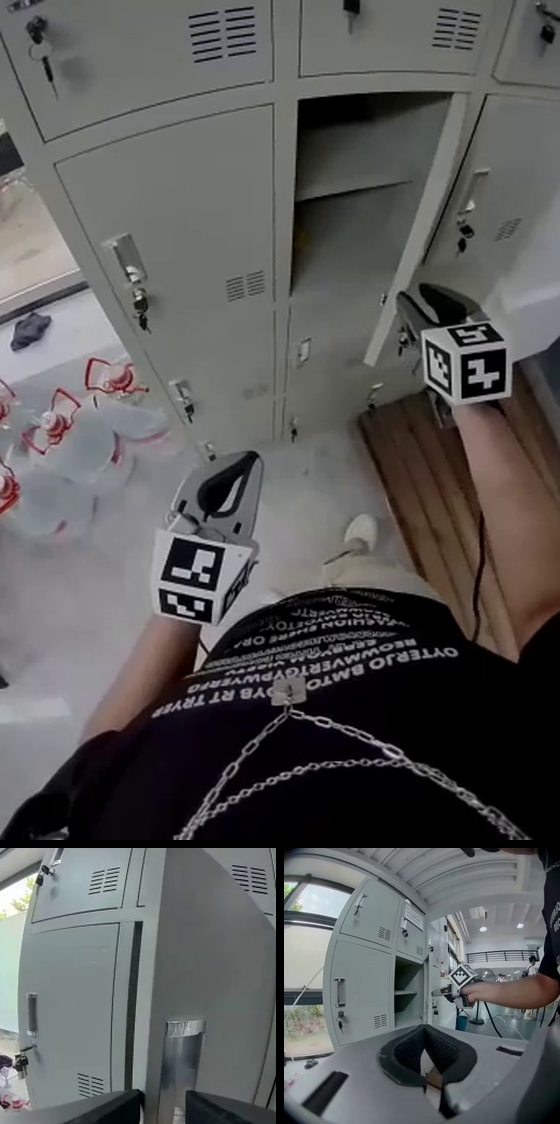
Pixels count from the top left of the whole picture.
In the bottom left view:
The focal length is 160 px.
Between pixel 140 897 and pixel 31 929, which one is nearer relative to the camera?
pixel 140 897

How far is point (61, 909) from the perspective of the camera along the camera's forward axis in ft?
1.203

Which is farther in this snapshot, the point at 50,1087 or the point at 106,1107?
the point at 50,1087

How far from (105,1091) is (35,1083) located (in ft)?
0.781

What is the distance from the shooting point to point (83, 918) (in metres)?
0.343

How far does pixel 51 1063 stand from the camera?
0.357 meters

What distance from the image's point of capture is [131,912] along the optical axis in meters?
0.309

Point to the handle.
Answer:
(181,1059)

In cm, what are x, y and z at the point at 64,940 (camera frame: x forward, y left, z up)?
(35.6, 16.5, 10.4)

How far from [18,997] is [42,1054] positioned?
0.540 ft

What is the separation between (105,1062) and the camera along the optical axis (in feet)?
1.016

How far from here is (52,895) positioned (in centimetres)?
38.3

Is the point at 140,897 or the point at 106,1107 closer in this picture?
the point at 106,1107

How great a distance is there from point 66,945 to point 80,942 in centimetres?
3.8

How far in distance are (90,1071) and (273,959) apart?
411 mm

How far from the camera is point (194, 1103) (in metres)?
0.075

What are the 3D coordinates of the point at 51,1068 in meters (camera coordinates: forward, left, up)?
(0.358, 0.223, -0.197)

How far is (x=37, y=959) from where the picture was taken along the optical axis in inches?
15.01
